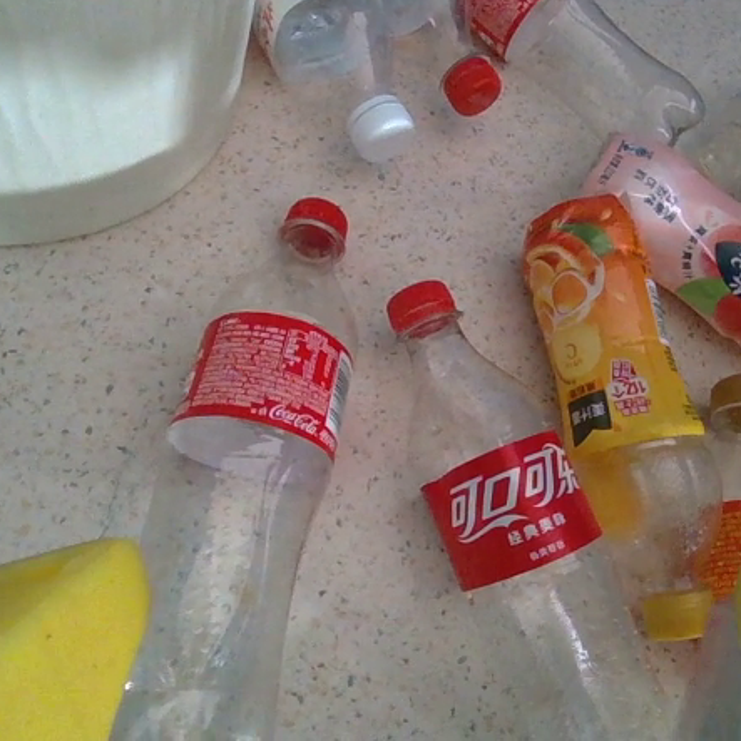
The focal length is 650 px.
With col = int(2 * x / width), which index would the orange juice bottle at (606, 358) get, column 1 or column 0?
Column 1.
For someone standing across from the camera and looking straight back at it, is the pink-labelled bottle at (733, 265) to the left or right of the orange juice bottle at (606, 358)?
Left.
